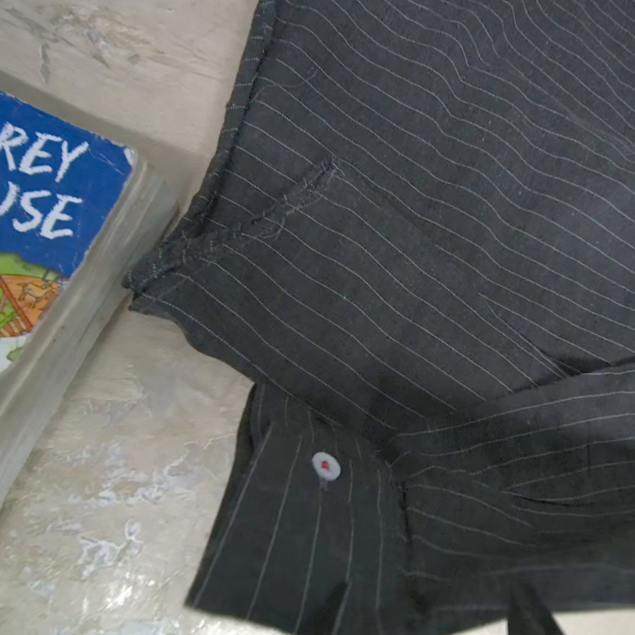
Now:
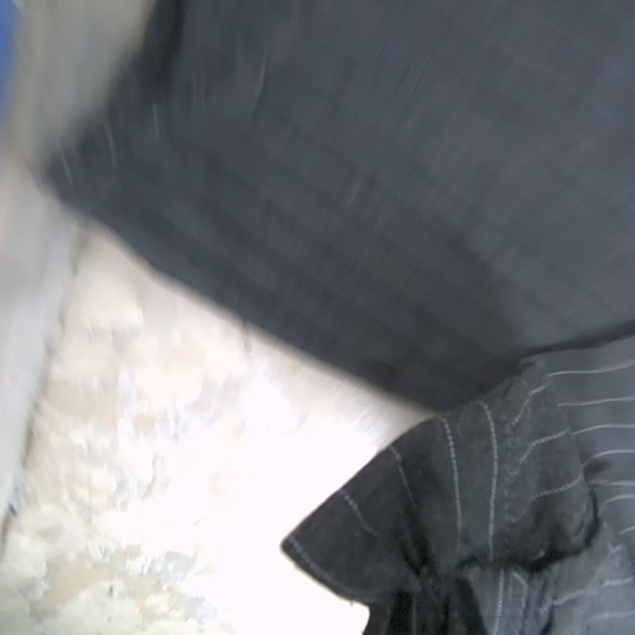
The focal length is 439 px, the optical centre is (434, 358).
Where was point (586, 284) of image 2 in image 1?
[486, 360]
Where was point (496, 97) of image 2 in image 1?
[422, 248]
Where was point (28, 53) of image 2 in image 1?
[128, 198]
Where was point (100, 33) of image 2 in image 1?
[165, 191]
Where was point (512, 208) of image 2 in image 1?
[436, 312]
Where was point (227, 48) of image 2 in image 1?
[246, 207]
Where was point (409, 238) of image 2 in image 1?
[367, 331]
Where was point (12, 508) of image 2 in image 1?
out of view
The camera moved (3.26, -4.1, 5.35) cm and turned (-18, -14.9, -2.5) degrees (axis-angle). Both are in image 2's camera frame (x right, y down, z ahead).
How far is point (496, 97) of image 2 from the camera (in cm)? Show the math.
Same point in image 1: (422, 248)
Lens distortion: small, but non-square pixels can throw off triangulation
Estimated depth ≈ 13.7 cm
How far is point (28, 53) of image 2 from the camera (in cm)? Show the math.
Same point in image 1: (128, 198)
Lens distortion: small, but non-square pixels can throw off triangulation
Estimated depth ≈ 10.8 cm
